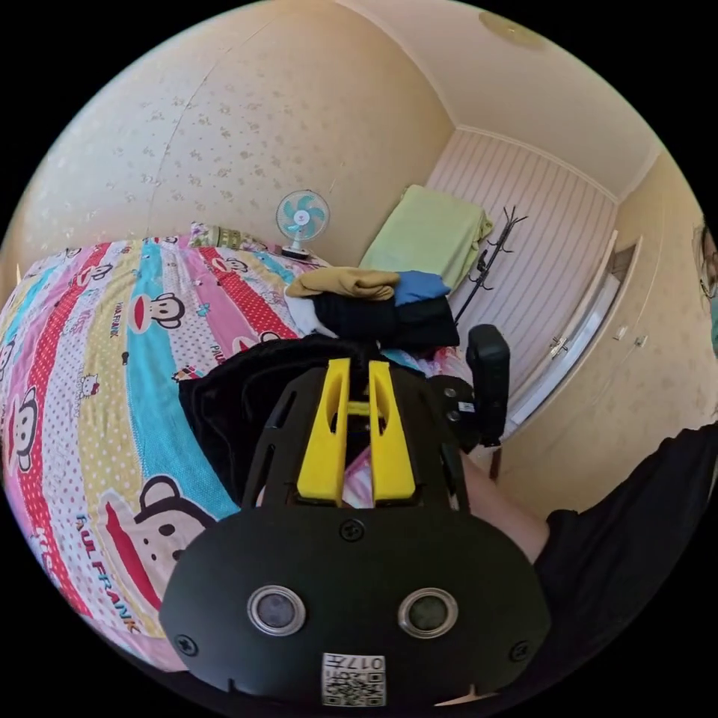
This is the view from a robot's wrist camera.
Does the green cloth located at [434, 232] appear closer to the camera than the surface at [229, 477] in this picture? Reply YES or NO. NO
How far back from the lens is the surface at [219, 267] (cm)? 74.8
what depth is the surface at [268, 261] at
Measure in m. 1.021
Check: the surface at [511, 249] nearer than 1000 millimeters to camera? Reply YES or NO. NO
